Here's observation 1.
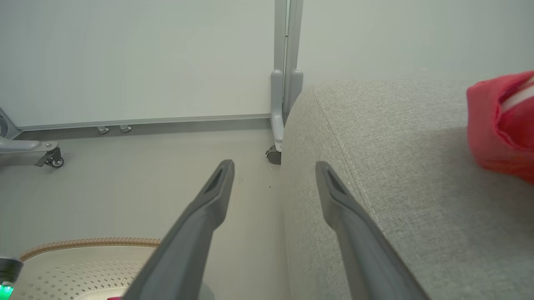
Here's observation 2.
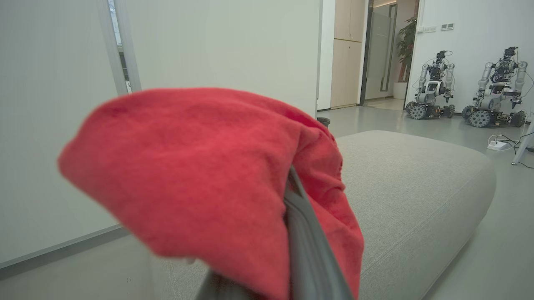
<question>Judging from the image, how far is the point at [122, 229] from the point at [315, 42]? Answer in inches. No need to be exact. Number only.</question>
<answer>55</answer>
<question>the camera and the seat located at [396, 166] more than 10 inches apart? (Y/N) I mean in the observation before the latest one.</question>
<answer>N</answer>
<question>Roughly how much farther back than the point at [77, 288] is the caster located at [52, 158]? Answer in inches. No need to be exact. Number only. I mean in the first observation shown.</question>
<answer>11</answer>
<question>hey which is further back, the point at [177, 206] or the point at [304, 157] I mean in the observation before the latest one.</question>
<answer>point at [177, 206]</answer>
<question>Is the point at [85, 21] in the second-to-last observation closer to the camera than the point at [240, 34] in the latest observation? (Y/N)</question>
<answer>Y</answer>
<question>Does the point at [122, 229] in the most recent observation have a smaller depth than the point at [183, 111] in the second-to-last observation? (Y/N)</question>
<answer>N</answer>
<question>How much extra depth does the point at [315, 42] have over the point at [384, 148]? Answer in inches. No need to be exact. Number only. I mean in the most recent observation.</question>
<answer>18</answer>
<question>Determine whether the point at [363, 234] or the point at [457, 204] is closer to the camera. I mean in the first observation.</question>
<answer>point at [363, 234]</answer>
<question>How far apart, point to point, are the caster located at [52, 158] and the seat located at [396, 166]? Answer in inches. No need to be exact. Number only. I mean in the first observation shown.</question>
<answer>36</answer>
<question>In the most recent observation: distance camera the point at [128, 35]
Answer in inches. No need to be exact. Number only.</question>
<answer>28</answer>
